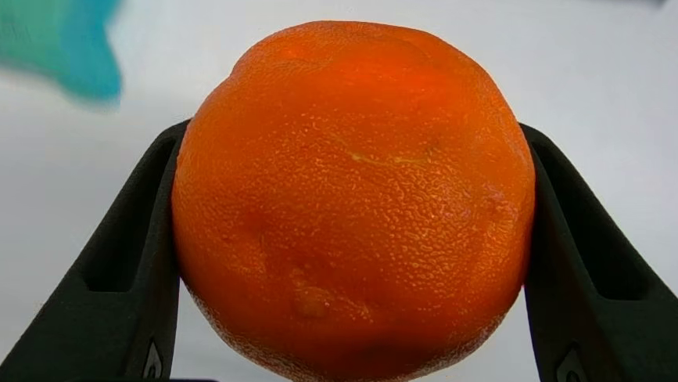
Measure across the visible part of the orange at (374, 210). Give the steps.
Actual span ≈ 6.5 cm
Endpoints: (174, 184), (529, 231)
Span in pixels = √((529 - 174)² + (231 - 184)²) = 358 px
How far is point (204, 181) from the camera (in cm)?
8.8
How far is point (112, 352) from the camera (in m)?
0.071
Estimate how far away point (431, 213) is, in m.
0.078
